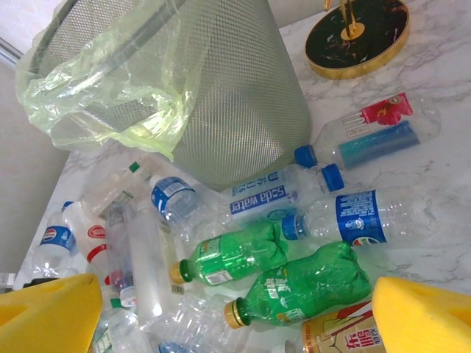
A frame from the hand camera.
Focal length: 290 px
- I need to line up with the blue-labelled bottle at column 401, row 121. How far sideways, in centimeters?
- Right by 18.0 centimeters
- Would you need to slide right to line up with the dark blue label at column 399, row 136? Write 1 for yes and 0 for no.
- 1
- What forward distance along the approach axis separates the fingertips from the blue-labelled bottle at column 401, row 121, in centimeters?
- 24.8 centimeters
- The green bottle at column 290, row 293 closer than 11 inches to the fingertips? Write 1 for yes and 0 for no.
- 1
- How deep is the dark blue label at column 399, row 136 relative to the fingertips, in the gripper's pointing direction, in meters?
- 0.252 meters
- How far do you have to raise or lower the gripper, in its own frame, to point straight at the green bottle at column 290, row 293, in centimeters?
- Down by 15.5 centimeters
